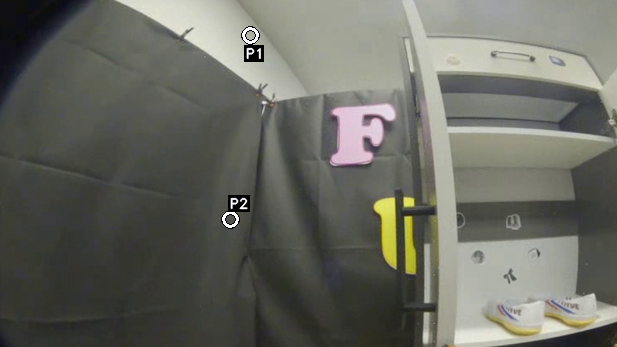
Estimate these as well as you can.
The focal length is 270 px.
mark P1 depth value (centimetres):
196.4
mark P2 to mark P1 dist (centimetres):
185.0
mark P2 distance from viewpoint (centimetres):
100.0
